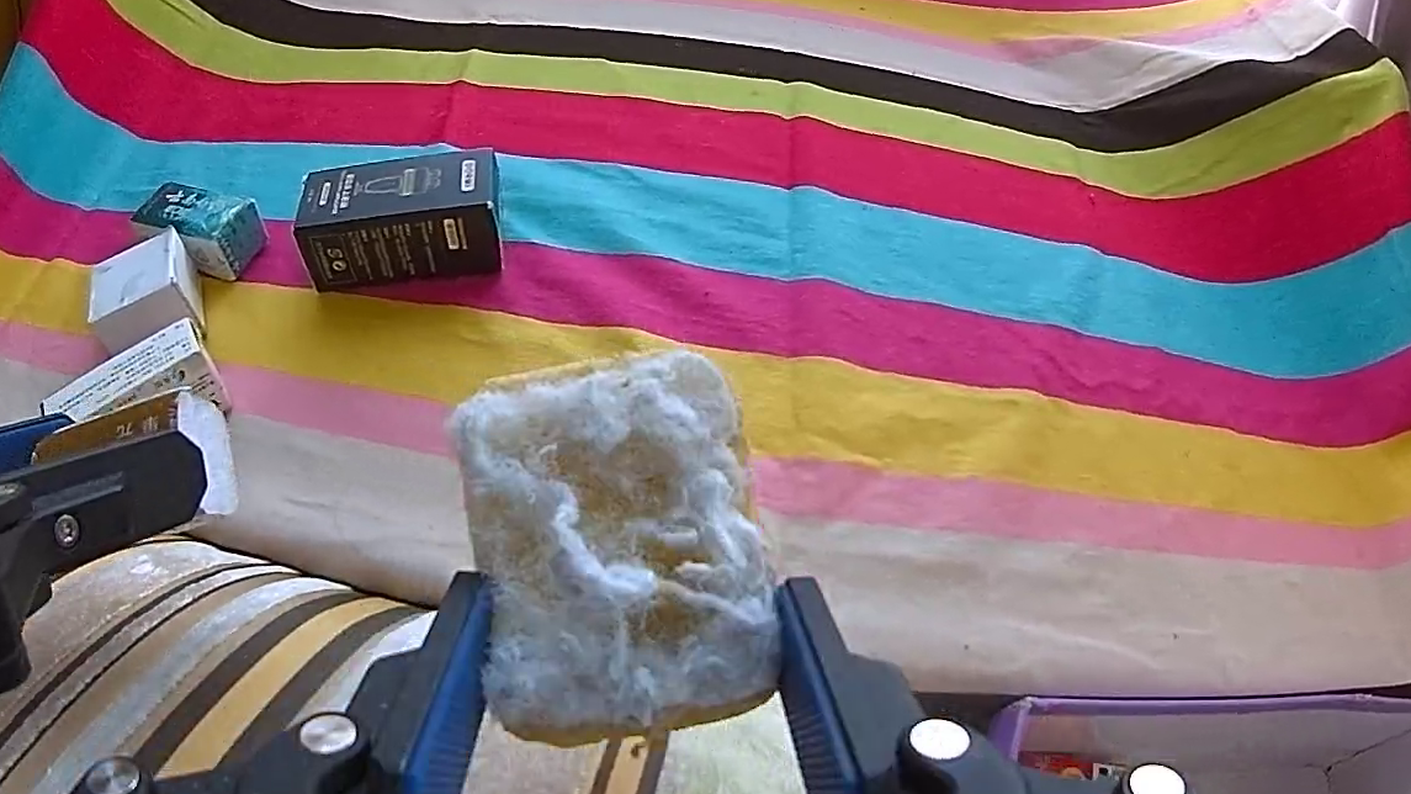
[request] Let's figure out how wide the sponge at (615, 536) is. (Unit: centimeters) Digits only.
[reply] 4.3
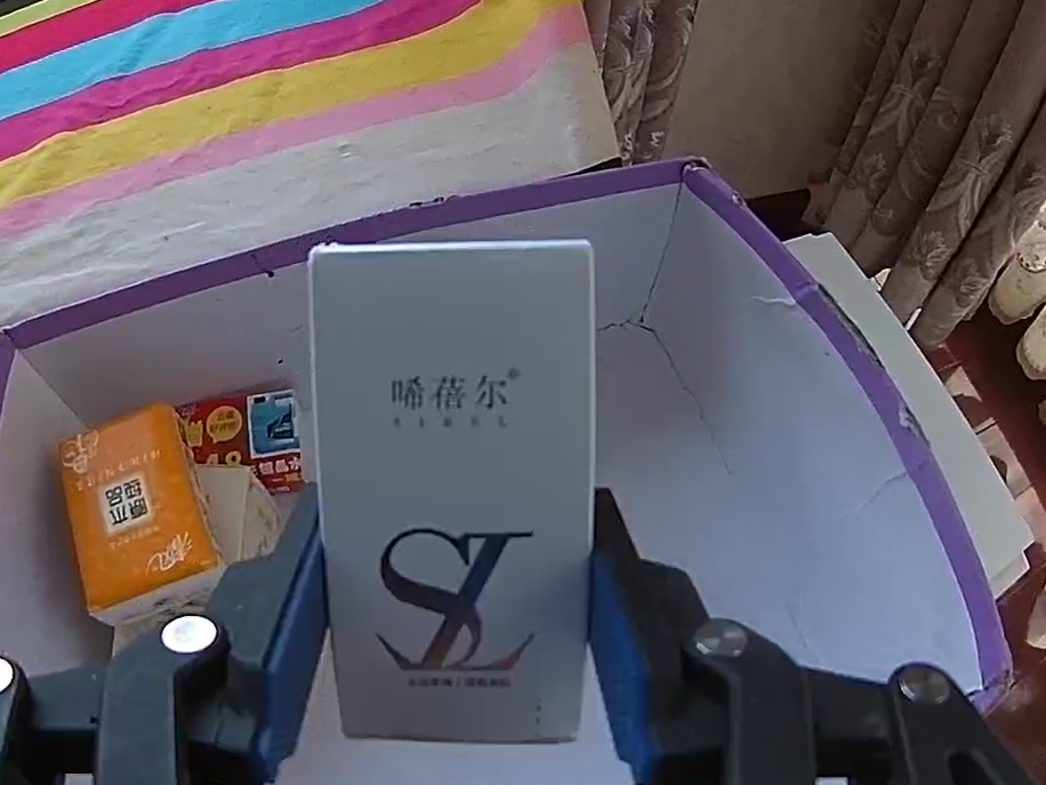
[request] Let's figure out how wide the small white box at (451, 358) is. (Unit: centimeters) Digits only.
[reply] 4.0
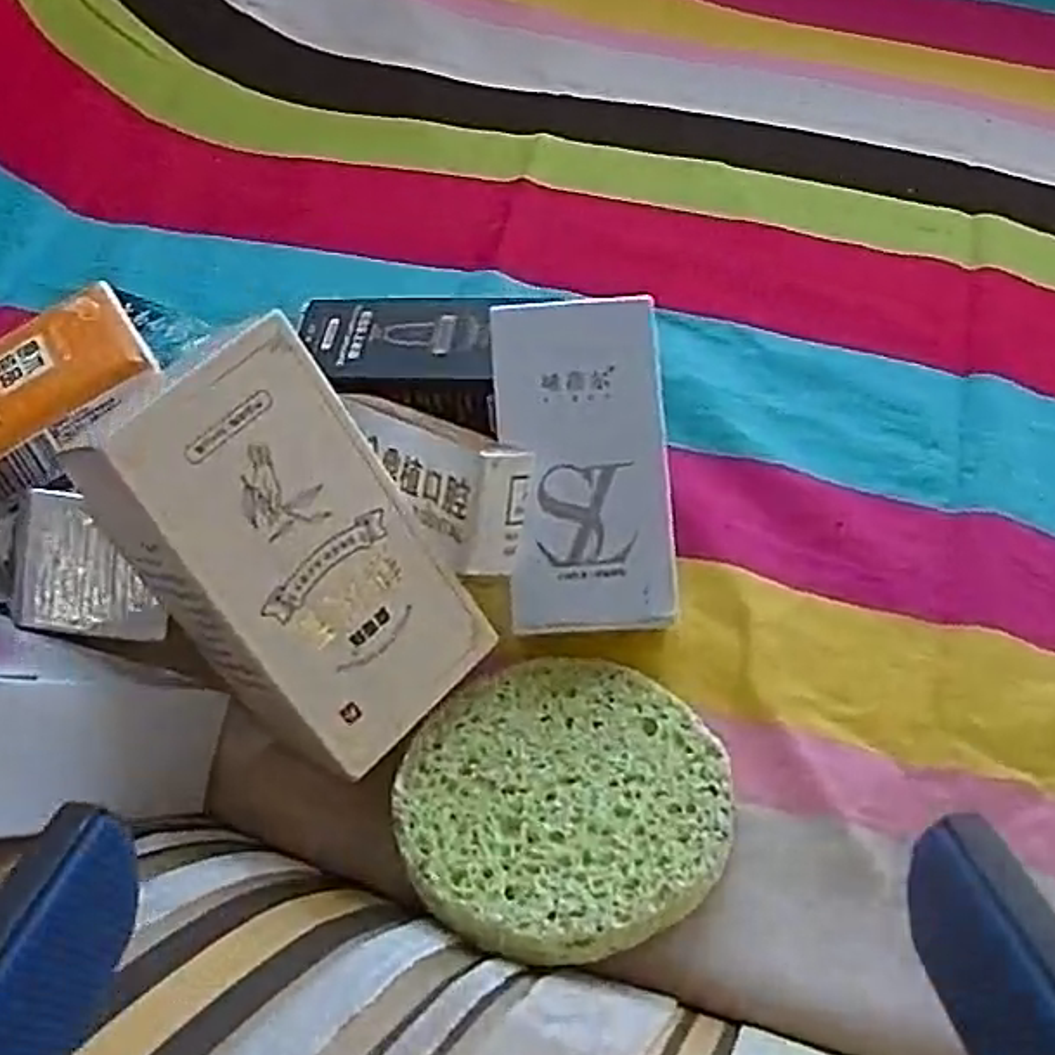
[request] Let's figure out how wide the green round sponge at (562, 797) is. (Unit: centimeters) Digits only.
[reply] 7.8
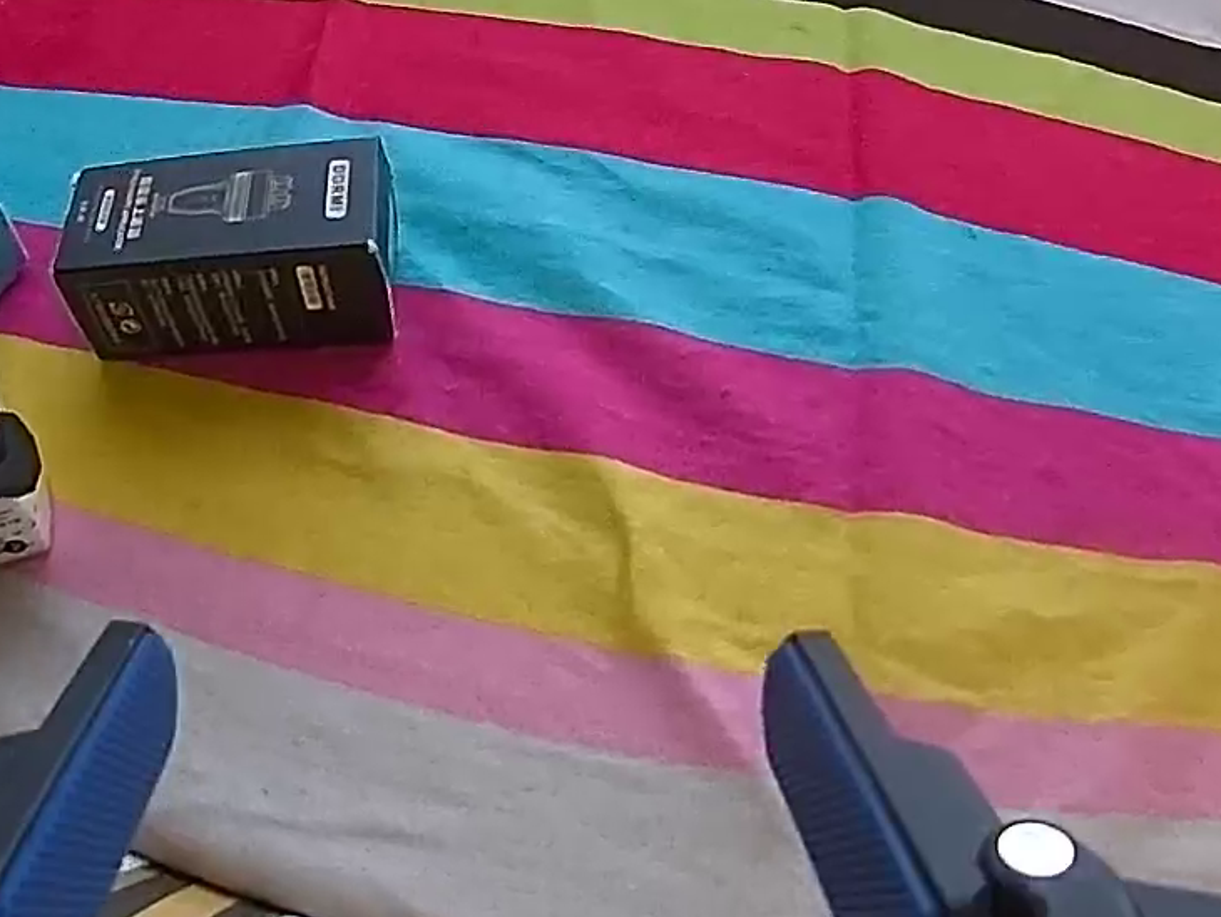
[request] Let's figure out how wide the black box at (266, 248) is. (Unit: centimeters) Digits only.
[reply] 5.0
